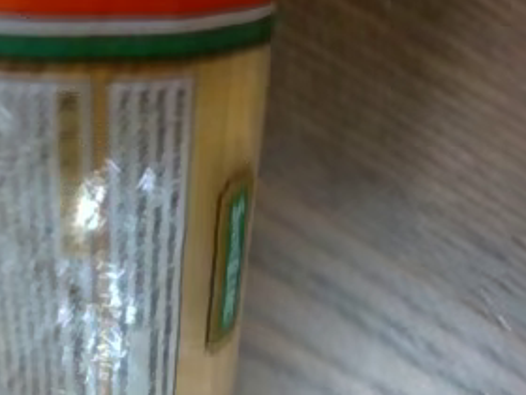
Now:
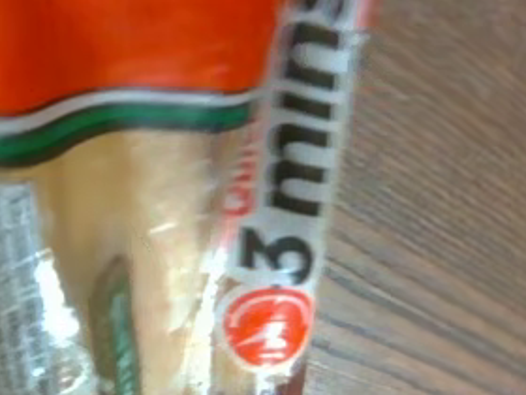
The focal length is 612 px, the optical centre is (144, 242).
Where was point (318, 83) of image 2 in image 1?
moved
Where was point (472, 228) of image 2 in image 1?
out of view
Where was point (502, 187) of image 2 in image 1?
out of view
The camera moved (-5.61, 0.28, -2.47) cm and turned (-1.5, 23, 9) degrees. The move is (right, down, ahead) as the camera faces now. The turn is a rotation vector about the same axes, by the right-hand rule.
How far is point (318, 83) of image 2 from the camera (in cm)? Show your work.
In image 1: it moved, so can't triangulate
Depth ≈ 8.8 cm
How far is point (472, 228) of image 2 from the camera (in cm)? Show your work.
In image 1: out of view, so can't triangulate
Depth ≈ 16.6 cm
